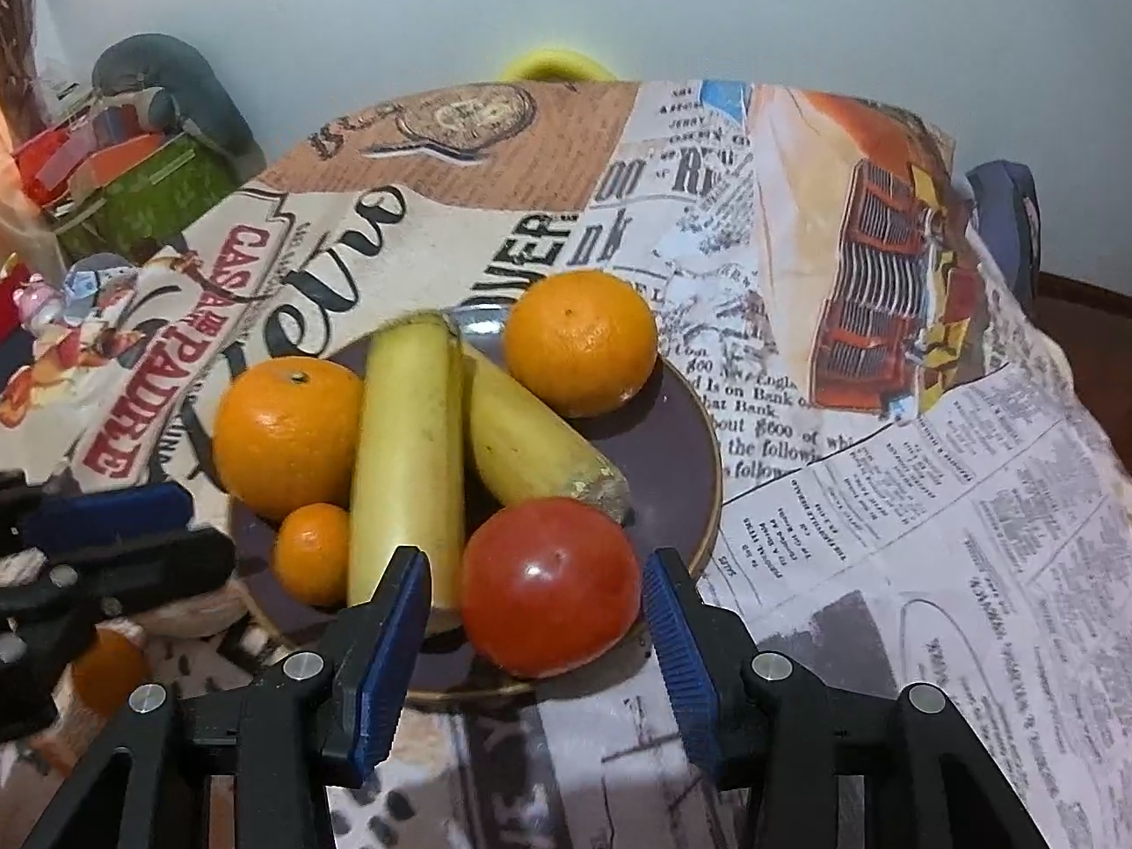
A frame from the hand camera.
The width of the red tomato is 0.048 metres.
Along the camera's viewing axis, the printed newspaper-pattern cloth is 0.164 metres out.
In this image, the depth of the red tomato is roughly 0.124 metres.
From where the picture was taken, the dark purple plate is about 0.205 metres away.
